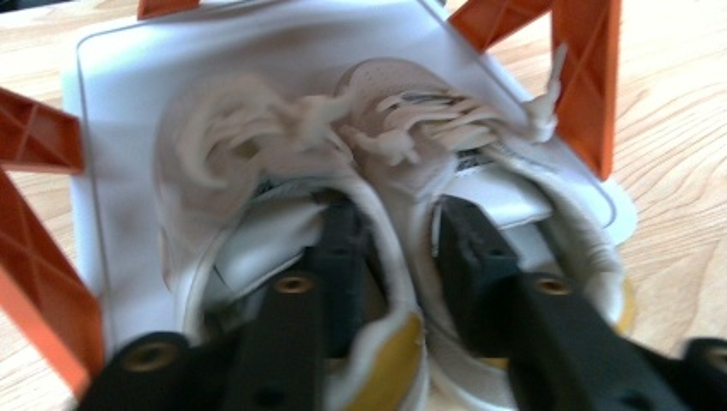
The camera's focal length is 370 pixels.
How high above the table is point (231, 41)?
0 millimeters.
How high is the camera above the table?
156 millimeters.
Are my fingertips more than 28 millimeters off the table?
Yep.
